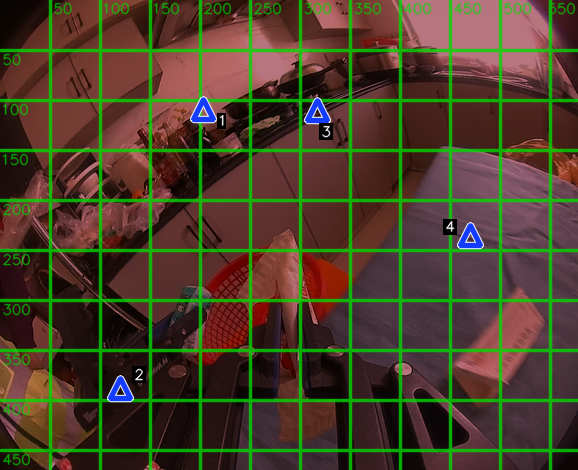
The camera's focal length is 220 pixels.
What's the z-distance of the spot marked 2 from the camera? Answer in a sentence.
The estimated depth of the spot marked 2 from the camera is 10.3 cm.

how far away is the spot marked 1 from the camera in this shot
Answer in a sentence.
Looking through the camera, the spot marked 1 is about 100.5 cm away.

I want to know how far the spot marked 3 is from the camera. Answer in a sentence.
In camera coordinates, the spot marked 3 has a depth of 83.6 cm.

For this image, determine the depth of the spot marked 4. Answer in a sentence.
The z-distance from the camera to the spot marked 4 is 20.5 cm.

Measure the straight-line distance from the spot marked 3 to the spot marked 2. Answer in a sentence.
Measured point to point, the spot marked 3 and the spot marked 2 are 106.0 cm apart.

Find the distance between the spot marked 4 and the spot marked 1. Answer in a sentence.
Taking depth into account, the spot marked 4 and the spot marked 1 are 131.1 cm apart.

